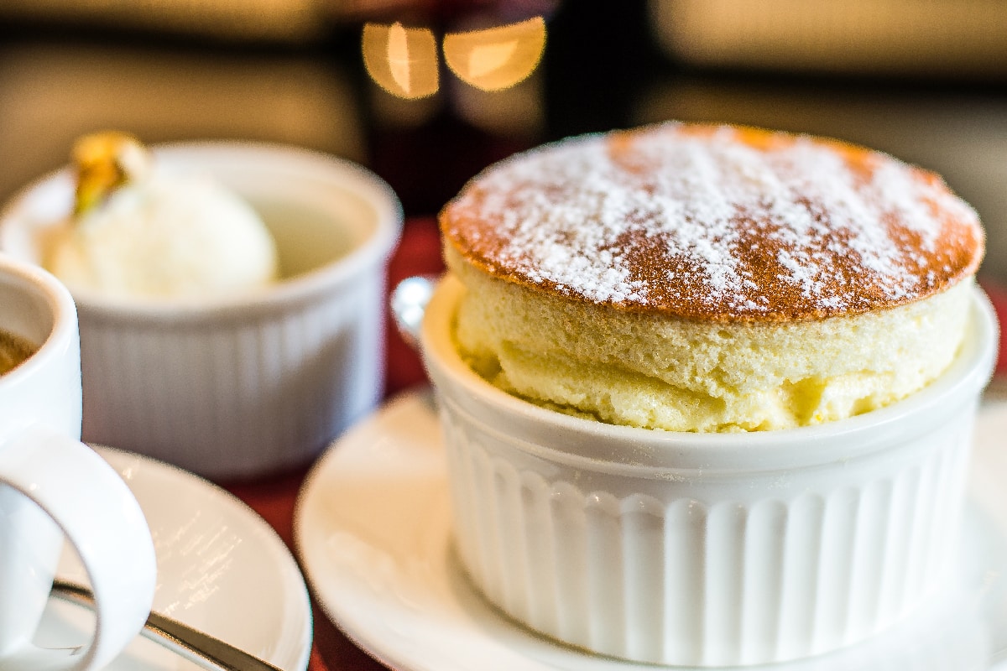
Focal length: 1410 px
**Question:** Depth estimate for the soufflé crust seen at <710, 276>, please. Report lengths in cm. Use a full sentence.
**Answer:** The estimated depth of the soufflé crust seen at <710, 276> from the camera is 22.2 centimeters.

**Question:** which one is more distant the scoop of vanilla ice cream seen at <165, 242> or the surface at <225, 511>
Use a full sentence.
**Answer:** Comparing the scoop of vanilla ice cream seen at <165, 242> with the surface at <225, 511>, the object at greater depth is the scoop of vanilla ice cream seen at <165, 242>.

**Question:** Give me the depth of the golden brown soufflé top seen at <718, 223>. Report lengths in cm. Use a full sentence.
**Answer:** The golden brown soufflé top seen at <718, 223> sits 23.5 centimeters from the camera.

